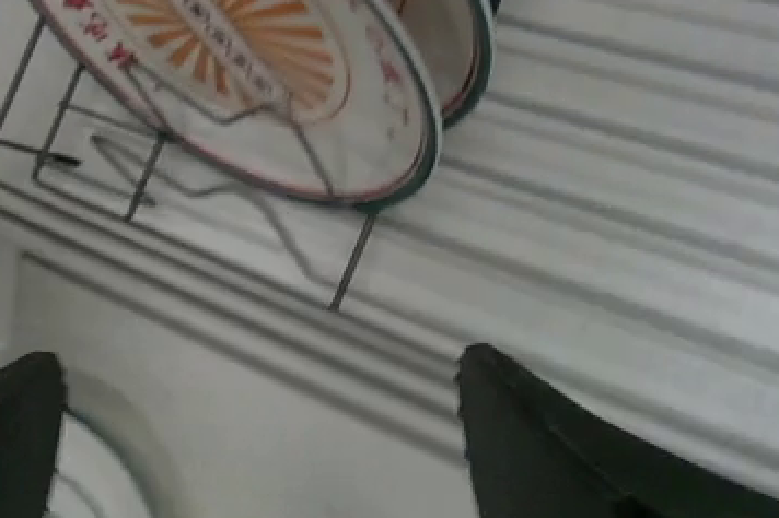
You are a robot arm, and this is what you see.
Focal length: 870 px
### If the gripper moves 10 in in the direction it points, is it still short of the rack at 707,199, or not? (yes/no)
no

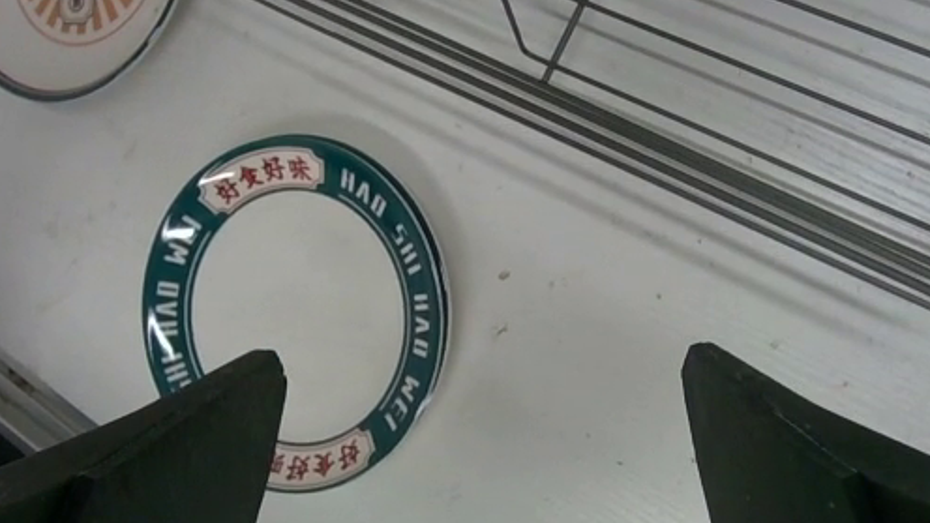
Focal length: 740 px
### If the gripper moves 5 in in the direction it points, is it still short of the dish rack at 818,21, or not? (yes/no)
yes

